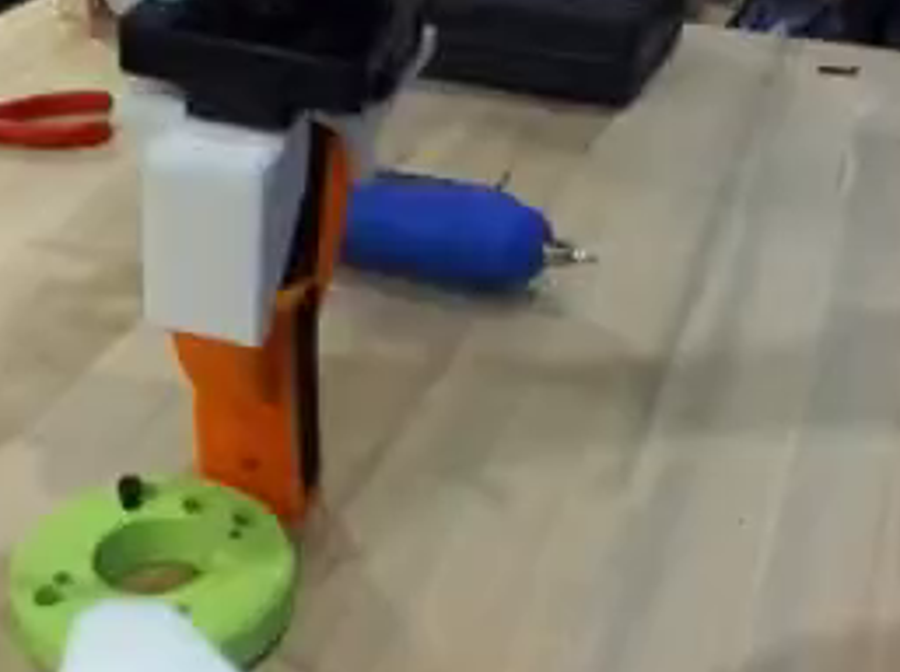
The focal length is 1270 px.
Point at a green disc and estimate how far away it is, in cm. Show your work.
Pixel: (180, 544)
Edges: (11, 578), (294, 568)
Apparent span = √((294 − 11)² + (578 − 568)²) = 283 px
Actual span ≈ 8.7 cm
Depth = focal length × actual span / apparent span = 1270 × 8.7 / 283 = 39.0 cm
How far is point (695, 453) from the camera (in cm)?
49.3
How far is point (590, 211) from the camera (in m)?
0.665
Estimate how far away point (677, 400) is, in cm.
52.3
